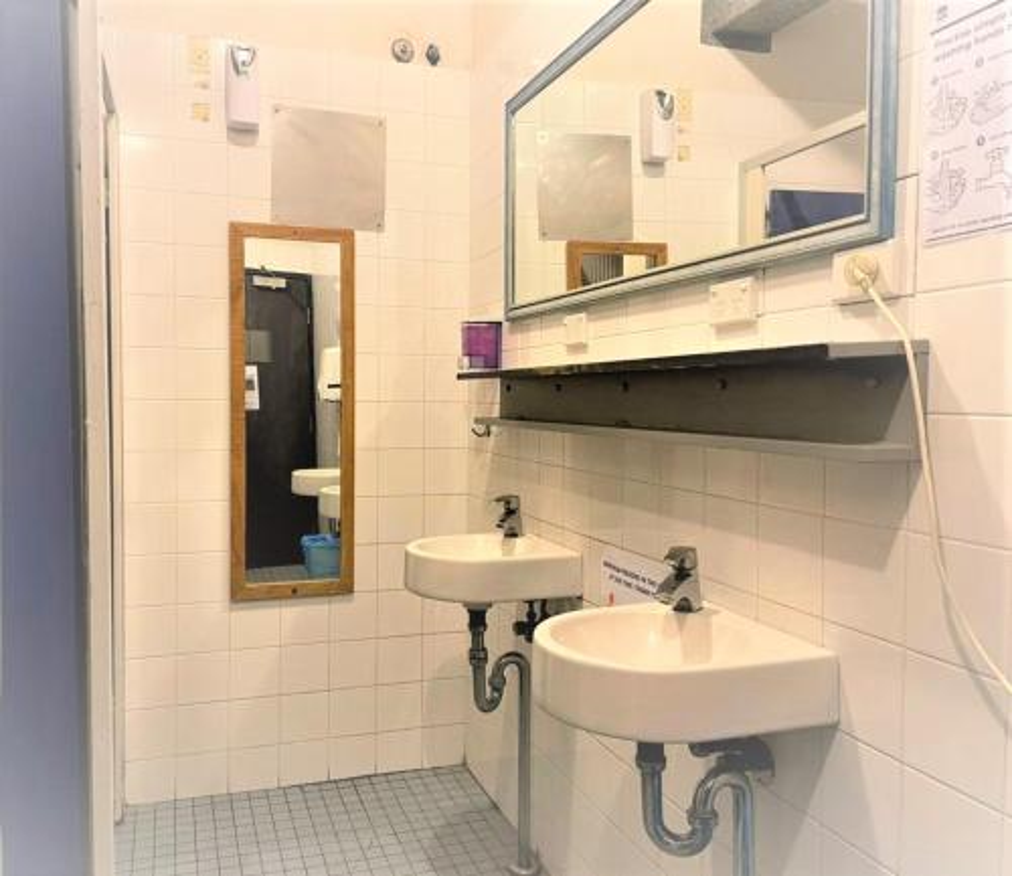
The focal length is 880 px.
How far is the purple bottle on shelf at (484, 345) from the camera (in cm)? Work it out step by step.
Opposite edges: (480, 320), (480, 370)
Real span ≈ 15.1 cm
Span in the image = 370 − 320 = 50 px
Distance = focal length × real span / span in the image = 880 × 15.1 / 50 = 265.8 cm
